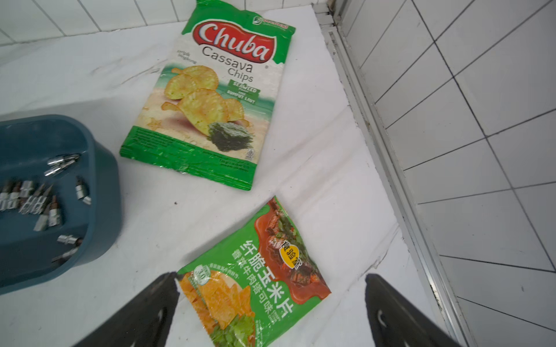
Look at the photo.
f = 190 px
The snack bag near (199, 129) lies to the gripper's left.
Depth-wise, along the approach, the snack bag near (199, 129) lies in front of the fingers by 0.215 metres.
